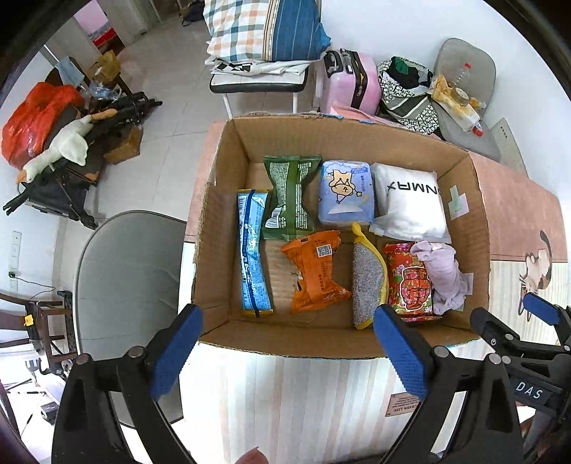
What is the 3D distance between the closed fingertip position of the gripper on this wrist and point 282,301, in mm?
165

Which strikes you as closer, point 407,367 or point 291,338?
point 407,367

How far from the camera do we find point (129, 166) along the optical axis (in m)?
1.202

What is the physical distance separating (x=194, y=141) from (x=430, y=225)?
138.4 centimetres

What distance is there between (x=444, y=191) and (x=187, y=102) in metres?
1.730

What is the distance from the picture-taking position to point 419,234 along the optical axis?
10.11 inches

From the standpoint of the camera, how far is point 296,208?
26.4 centimetres

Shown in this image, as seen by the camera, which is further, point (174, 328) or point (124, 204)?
point (124, 204)

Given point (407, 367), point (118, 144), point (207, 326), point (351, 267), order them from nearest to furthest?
1. point (407, 367)
2. point (207, 326)
3. point (351, 267)
4. point (118, 144)

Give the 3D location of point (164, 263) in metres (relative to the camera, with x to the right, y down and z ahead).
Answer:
(-0.206, 0.036, 0.324)

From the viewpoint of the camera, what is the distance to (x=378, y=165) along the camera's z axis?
282 mm

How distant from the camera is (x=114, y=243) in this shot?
0.234 meters

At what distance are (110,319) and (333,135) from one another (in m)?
0.390

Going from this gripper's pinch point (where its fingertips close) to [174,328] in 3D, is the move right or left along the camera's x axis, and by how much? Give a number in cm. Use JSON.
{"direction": "left", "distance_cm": 5.1}

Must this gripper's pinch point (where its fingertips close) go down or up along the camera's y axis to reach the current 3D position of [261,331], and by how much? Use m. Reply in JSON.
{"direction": "down", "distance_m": 0.073}

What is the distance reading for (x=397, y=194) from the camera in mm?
255

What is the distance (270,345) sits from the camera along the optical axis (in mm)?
196

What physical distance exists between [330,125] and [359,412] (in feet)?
1.377

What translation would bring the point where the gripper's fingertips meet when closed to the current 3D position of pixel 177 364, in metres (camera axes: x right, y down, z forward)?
(-0.048, 0.019, -0.054)

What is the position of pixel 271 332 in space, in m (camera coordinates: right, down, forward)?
(-0.019, 0.108, 0.244)

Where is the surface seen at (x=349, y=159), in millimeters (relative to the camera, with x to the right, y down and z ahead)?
(90, -122, 295)

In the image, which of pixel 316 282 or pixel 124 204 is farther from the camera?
pixel 124 204

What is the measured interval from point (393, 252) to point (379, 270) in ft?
0.123

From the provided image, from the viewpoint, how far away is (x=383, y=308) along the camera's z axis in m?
0.104

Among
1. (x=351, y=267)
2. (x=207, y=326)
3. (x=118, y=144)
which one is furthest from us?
(x=118, y=144)

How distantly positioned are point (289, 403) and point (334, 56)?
45.23 inches

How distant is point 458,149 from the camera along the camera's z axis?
215mm
